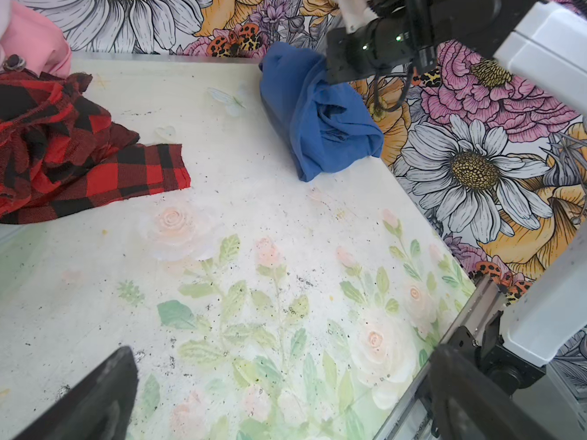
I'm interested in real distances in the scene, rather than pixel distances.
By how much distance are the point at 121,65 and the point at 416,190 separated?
75.3cm

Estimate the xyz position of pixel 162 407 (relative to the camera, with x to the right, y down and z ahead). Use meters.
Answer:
(-0.142, 0.187, 0.334)

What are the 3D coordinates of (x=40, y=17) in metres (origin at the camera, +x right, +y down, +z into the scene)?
(-0.319, -0.239, 0.349)

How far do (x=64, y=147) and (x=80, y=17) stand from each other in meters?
0.31

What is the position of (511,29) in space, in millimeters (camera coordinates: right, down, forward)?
(201, -165, 267)

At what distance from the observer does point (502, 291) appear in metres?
0.76

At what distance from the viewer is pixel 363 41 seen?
369 millimetres

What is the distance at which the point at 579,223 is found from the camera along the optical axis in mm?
622

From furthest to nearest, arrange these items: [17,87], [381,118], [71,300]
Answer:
[381,118] → [71,300] → [17,87]

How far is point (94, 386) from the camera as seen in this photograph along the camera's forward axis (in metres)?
0.08

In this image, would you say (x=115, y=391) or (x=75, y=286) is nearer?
(x=115, y=391)

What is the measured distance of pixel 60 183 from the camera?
0.34 metres

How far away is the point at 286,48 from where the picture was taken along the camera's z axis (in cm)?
61.7

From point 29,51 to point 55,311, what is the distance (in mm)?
283

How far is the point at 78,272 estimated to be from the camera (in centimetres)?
34.9

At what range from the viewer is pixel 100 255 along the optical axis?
36.8 cm

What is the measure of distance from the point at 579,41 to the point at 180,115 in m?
0.54

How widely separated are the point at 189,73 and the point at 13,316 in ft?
1.58

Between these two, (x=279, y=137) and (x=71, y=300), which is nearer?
(x=71, y=300)

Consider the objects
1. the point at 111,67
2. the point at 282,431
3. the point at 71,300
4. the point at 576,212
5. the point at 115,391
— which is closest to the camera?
the point at 115,391

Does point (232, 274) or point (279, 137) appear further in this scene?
point (279, 137)

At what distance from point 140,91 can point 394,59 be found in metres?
0.43

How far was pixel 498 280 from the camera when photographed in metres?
0.76
